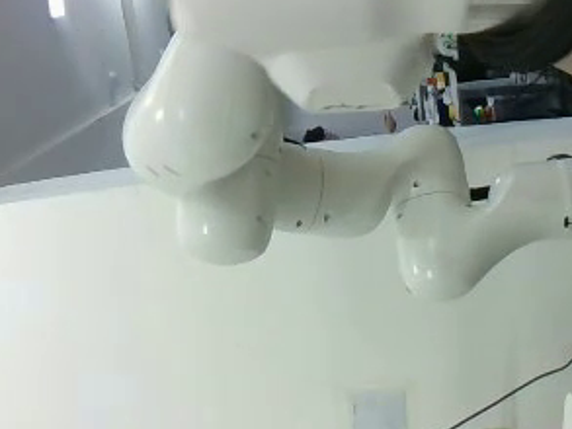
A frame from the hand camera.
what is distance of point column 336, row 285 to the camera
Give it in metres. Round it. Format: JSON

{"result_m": 2.0}

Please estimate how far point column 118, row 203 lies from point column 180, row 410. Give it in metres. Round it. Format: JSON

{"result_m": 0.7}

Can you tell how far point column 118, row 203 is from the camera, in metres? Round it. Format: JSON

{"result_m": 2.0}

